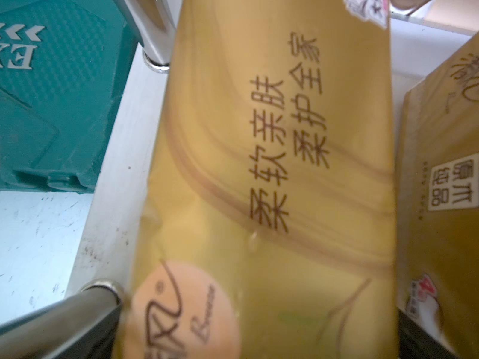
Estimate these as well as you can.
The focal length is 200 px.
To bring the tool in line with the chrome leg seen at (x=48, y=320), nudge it left.
